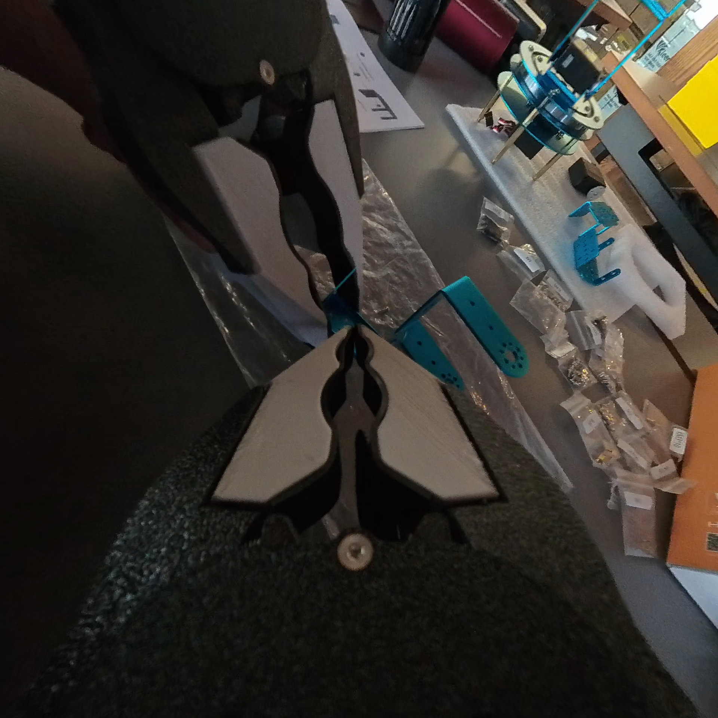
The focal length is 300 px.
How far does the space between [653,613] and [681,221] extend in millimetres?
1162

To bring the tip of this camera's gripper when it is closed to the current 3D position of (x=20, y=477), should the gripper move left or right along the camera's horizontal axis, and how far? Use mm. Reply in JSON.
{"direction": "left", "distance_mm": 129}

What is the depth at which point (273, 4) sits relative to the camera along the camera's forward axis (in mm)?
94

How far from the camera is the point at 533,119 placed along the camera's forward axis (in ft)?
1.025

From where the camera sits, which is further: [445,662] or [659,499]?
[659,499]

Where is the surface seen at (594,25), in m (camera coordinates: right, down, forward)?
(1.031, -1.456, 1.317)

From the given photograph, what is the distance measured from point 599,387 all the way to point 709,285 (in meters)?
1.029

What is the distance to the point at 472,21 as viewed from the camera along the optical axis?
39.5 cm

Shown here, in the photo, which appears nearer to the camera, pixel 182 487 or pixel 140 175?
pixel 182 487

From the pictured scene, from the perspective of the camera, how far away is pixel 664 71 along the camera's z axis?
1.644 metres

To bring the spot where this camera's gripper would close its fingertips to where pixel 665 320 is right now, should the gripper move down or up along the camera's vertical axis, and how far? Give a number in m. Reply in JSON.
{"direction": "up", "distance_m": 0.031}

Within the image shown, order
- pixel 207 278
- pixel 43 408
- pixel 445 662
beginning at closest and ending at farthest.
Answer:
pixel 445 662 < pixel 43 408 < pixel 207 278

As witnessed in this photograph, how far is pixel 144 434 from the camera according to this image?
0.136 metres

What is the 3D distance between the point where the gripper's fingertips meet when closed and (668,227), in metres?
1.273

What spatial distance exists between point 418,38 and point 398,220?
25.0 cm

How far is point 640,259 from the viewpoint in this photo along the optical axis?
40.6 cm

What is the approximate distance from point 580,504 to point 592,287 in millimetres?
243

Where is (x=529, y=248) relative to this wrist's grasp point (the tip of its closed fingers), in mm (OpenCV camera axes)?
(181, -101, 167)

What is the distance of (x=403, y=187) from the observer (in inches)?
10.85

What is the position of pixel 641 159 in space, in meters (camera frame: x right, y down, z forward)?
(0.860, -0.607, 0.916)

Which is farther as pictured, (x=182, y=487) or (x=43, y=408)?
(x=43, y=408)

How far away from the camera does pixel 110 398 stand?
136 millimetres

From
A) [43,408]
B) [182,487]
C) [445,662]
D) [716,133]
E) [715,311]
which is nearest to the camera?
[445,662]

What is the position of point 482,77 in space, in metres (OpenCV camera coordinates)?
(0.181, -0.411, 0.440)

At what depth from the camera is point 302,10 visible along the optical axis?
10.1 centimetres

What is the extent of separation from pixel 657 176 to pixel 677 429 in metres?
1.050
